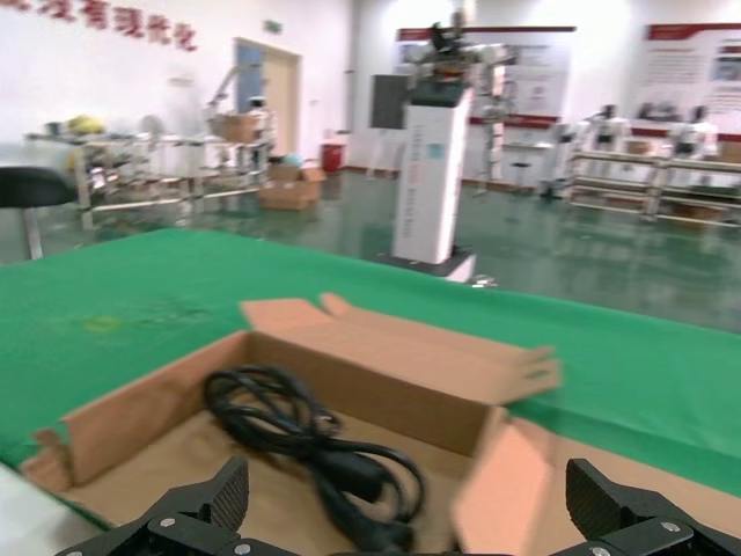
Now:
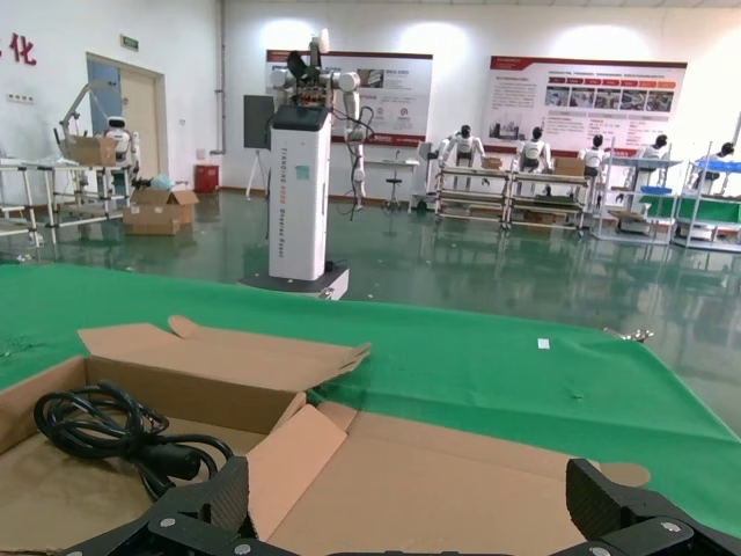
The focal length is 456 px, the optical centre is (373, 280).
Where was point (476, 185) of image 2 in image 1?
[616, 172]
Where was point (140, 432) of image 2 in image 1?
[317, 434]
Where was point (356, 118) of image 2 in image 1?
[495, 94]
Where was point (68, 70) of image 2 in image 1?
[219, 54]
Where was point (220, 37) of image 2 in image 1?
[355, 17]
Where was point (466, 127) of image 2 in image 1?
[609, 107]
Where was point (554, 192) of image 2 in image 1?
[713, 183]
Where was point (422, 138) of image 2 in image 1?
[555, 119]
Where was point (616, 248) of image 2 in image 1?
out of view
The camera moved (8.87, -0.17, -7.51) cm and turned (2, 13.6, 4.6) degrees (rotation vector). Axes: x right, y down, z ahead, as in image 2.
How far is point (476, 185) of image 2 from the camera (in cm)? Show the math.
Same point in image 1: (616, 172)
Lens distortion: small
Without the rotation = (616, 172) rotated by (-2, -13.6, -4.6) degrees = (482, 184)
Shift in x = 482 - 476 = 6 px, too small to triangulate
Depth by eye: about 629.2 cm
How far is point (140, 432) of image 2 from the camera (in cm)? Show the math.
Same point in image 1: (317, 434)
Lens distortion: small
Without the rotation = (317, 434) rotated by (-2, -13.6, -4.6) degrees = (215, 470)
Shift in x = 215 - 140 = 75 px
Pixels from centre = 215 - 373 = -158 px
Depth = (focal length * move right - pixels from centre * move ahead) / shift = (456 * 8.87 - (-158) * (-7.51)) / 75 = (4044.72 - 1186.58) / 75 = 2858.14 / 75 = 38.1 cm
